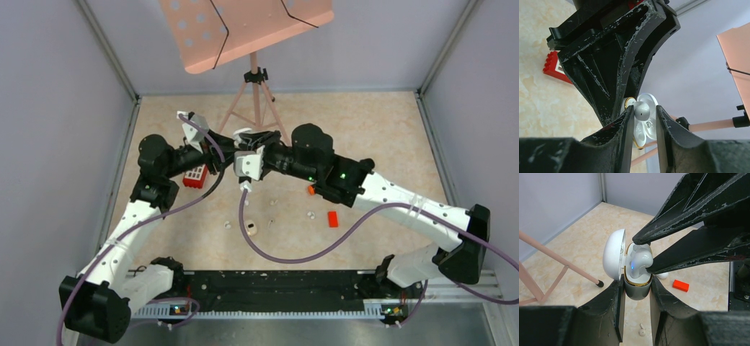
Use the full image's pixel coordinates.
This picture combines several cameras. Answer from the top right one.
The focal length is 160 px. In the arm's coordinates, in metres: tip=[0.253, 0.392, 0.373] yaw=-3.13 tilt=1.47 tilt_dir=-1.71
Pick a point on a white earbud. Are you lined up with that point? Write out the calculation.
White earbud: pixel (641, 110)
Spot straight below the gripper: (644, 109)
Error right in the picture ≈ -0.001 m
Error up in the picture ≈ -0.002 m
Picture right, in the arm's axes = (cos(yaw), sin(yaw)) = (cos(-3.13), sin(-3.13)) = (-1.000, -0.012)
Picture up, in the arm's axes = (-sin(yaw), cos(yaw)) = (0.012, -1.000)
Move = error right × picture right + error up × picture up = -0.001 × (-1.000, -0.012) + (-0.002) × (0.012, -1.000) = (0.001, 0.002) m
Goal = tip + move = (0.253, 0.392) + (0.001, 0.002) = (0.254, 0.394) m
Length of the move = √(0.001² + 0.002²) = 0.002 m
Lined up (within 0.02 m)? 0.002 < 0.02, so yes
